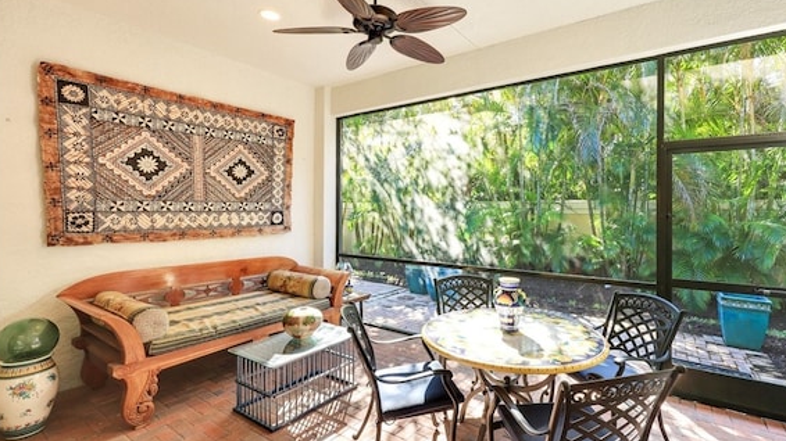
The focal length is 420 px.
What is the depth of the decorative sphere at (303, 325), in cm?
294.5
